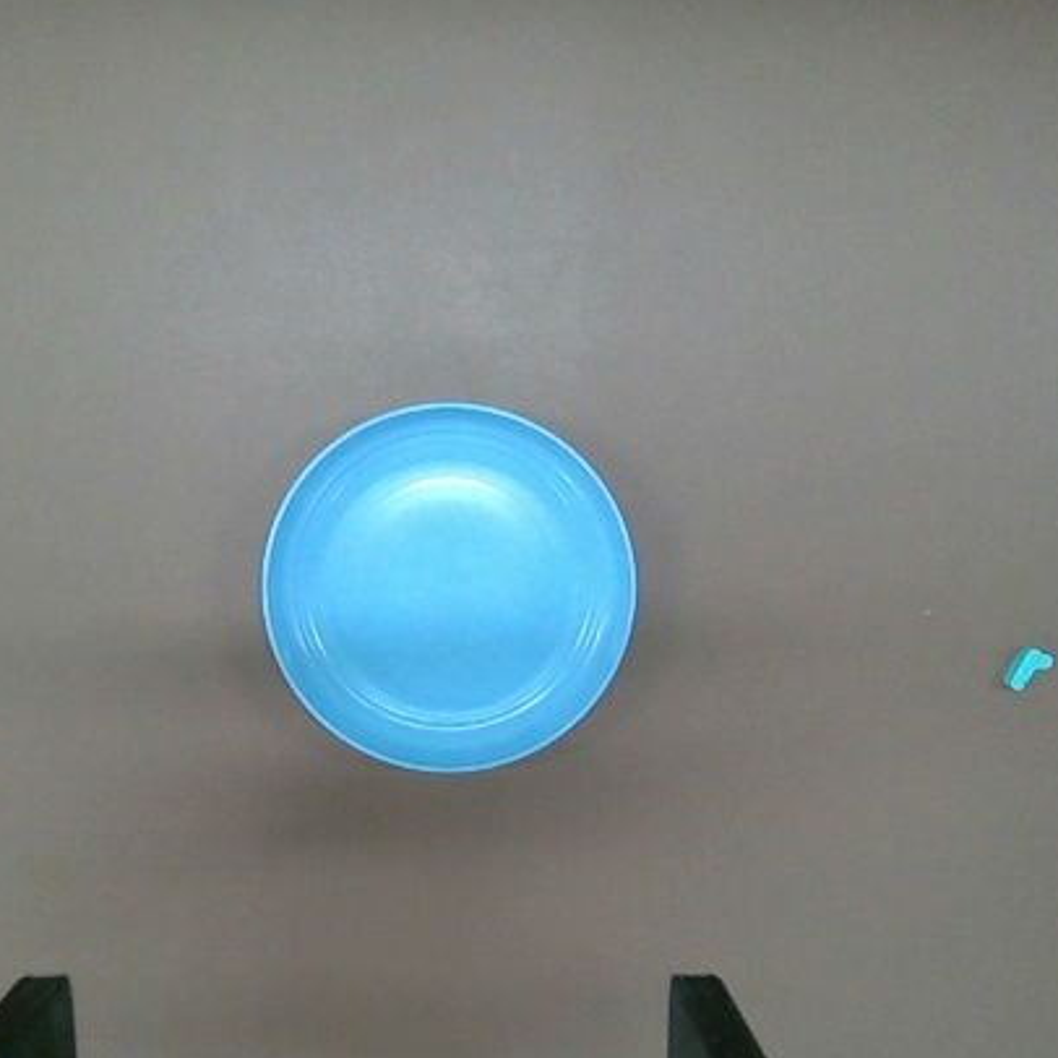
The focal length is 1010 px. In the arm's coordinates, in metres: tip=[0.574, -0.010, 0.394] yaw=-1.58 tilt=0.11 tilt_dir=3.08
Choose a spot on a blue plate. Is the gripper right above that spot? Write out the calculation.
Blue plate: pixel (449, 579)
Spot straight below the gripper: (423, 586)
Gap right in the image ≈ 0.015 m
Gap up in the image ≈ 0.003 m
Image right, in the arm's axes = (cos(yaw), sin(yaw)) = (cos(-1.58), sin(-1.58)) = (-0.009, -1.000)
Image up, in the arm's axes = (-sin(yaw), cos(yaw)) = (1.000, -0.009)
Move = gap right × image right + gap up × image up = 0.015 × (-0.009, -1.000) + 0.003 × (1.000, -0.009) = (0.003, -0.015) m
Target = tip + move = (0.574, -0.010) + (0.003, -0.015) = (0.577, -0.025) m
Distance to move = √(0.003² + (-0.015)²) = 0.015 m
Lined up (within 0.02 m)? 0.015 < 0.02, so yes
